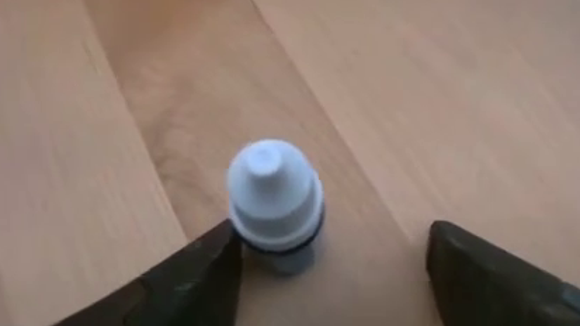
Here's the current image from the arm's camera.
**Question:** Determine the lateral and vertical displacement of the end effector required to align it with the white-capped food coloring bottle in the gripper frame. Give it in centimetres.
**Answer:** 1.4 centimeters to the left, 2.2 centimeters up

